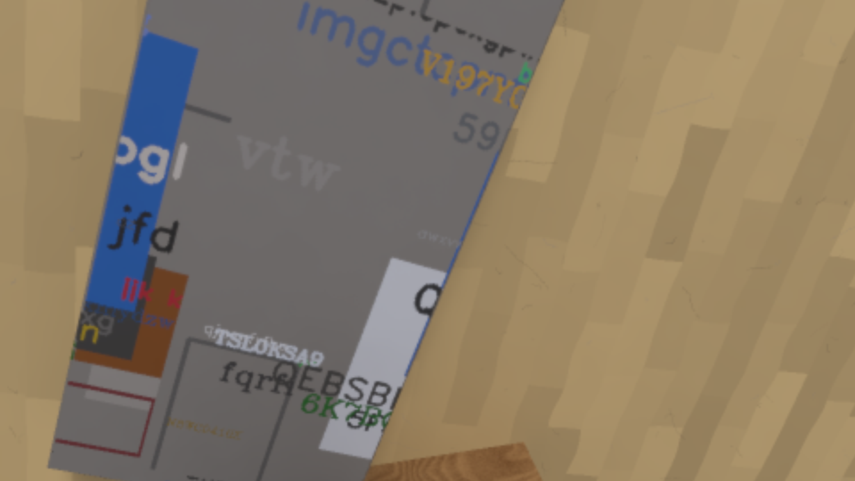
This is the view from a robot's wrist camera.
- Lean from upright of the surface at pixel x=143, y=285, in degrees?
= 90
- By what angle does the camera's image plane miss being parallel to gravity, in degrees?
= 66
